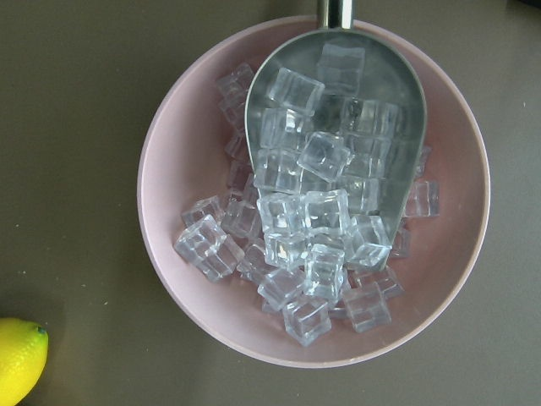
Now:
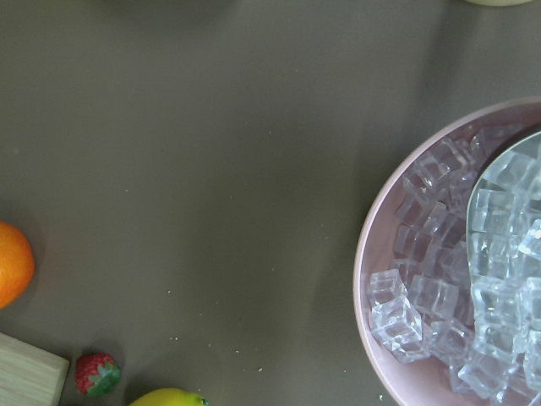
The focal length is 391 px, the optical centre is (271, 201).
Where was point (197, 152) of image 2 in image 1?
[46, 87]
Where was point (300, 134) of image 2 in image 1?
[147, 72]
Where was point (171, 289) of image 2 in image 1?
[19, 223]
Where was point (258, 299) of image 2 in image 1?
[104, 233]
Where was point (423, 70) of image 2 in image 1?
[263, 15]
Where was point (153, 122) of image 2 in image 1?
[4, 56]
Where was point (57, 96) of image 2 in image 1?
out of view
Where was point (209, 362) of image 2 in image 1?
[56, 296]
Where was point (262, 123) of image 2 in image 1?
[110, 61]
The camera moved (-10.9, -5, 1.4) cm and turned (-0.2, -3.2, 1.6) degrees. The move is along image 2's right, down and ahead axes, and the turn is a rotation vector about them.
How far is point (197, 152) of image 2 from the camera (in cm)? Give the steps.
Same point in image 1: (46, 87)
Lens distortion: small
With the camera's turn undone = (46, 87) rotated by (0.2, 3.2, -1.6) degrees = (71, 95)
Parallax in x = 71 − 197 = -126 px
Pixels from centre = 71 − 271 = -200 px
Depth = (focal length × move right − pixels from centre × move ahead) ÷ parallax = (391 × (-10.9) − (-200) × 1.4) ÷ (-126) = (-4261.9 − (-280)) ÷ (-126) = -3981.9 ÷ (-126) = 31.6 cm
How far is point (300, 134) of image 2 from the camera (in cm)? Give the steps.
Same point in image 1: (147, 72)
Lens distortion: small
With the camera's turn undone = (147, 72) rotated by (0.2, 3.2, -1.6) degrees = (167, 76)
Parallax in x = 167 − 300 = -133 px
Pixels from centre = 167 − 271 = -104 px
Depth = (focal length × move right − pixels from centre × move ahead) ÷ parallax = (391 × (-10.9) − (-104) × 1.4) ÷ (-133) = (-4261.9 − (-145.6)) ÷ (-133) = -4116.3 ÷ (-133) = 30.9 cm
